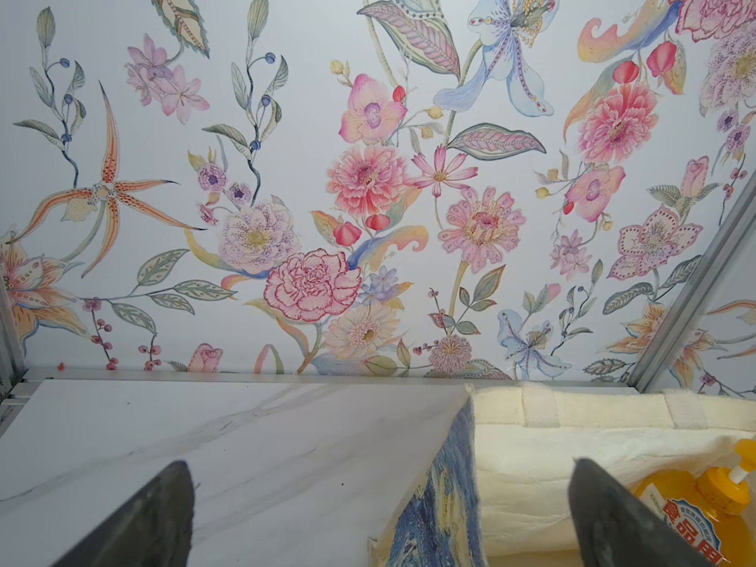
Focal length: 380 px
**Question:** With depth held fixed, what translation aligns the gripper with the big orange dish soap bottle at (700, 505), in cm?
**Answer:** 29.9 centimetres right, 26.2 centimetres down

**Question:** Tool tip moves 12 centimetres along its heading. Still short of the big orange dish soap bottle at (700, 505) afterwards? Yes or no?
**Answer:** yes

